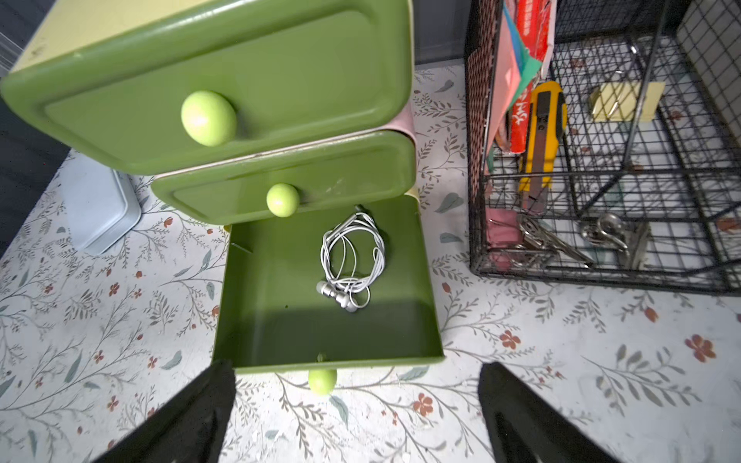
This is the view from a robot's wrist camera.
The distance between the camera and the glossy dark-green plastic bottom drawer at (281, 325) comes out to 27.0 centimeters.
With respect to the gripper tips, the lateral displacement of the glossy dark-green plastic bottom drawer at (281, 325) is 8.2 centimeters left.
